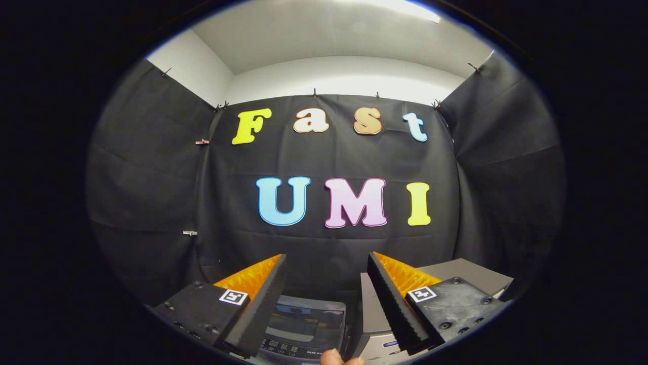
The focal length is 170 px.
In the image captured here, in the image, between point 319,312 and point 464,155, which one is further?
point 464,155

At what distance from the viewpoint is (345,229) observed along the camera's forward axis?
2.763ft

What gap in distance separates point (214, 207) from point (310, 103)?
1067 millimetres

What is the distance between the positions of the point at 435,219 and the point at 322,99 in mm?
1226

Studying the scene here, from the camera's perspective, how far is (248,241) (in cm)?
82.8

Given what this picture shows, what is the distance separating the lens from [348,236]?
0.83 meters

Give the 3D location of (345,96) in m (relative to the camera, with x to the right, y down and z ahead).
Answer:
(0.129, -0.815, 1.087)

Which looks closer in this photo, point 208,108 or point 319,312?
point 319,312

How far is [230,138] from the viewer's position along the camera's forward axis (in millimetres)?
1006

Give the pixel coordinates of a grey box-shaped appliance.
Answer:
(471, 274)

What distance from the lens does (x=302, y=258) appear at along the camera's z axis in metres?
0.80

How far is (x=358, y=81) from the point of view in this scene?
1.15 metres

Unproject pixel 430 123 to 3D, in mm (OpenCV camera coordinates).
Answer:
(803, -592, 1043)

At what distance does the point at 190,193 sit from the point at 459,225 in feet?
6.25

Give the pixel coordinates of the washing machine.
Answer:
[303, 324]

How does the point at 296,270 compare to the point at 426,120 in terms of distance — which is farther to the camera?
the point at 426,120

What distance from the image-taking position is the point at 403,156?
95.8cm

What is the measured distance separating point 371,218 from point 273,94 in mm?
1346

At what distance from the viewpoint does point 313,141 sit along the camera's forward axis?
0.97 metres
